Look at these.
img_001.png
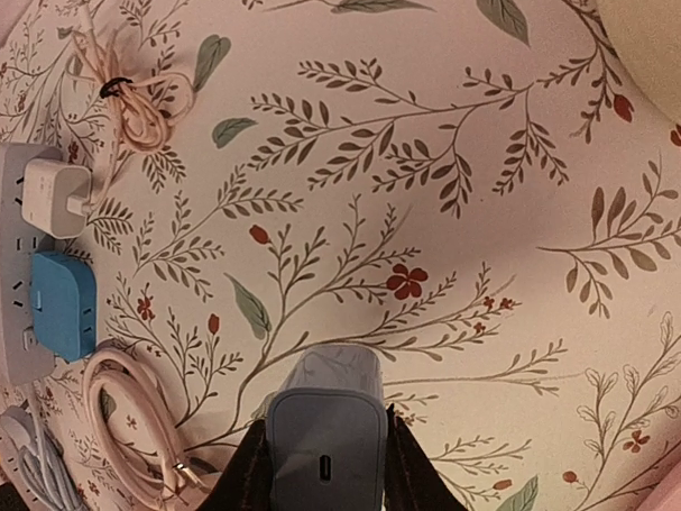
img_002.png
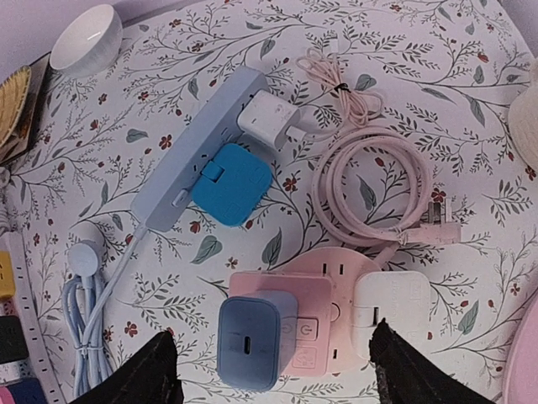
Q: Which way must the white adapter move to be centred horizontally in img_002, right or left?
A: Left
